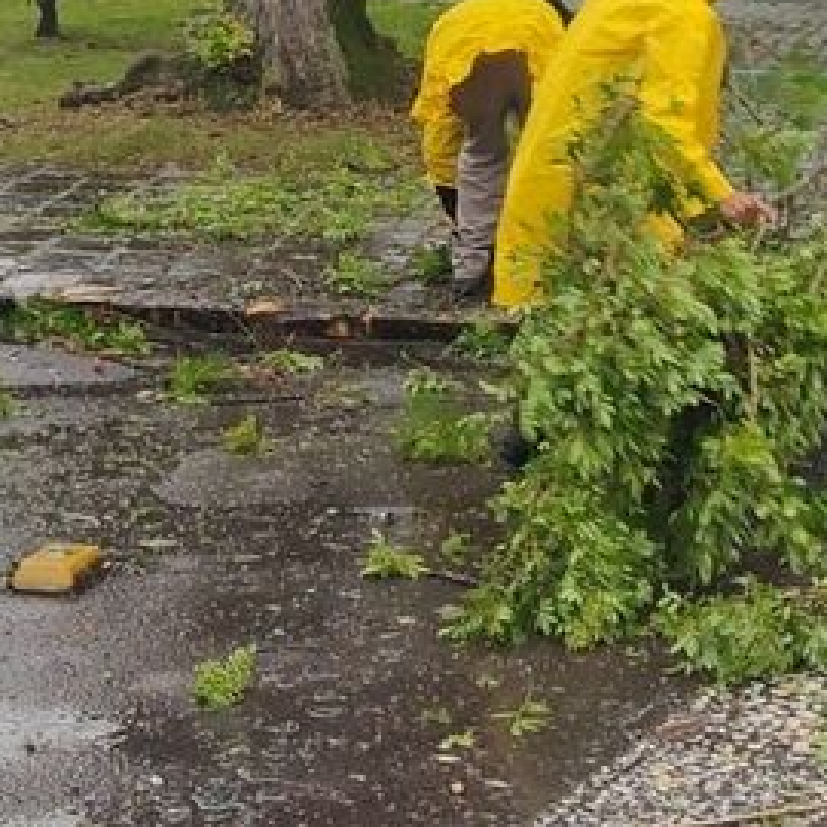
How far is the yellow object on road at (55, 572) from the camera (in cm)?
540.6
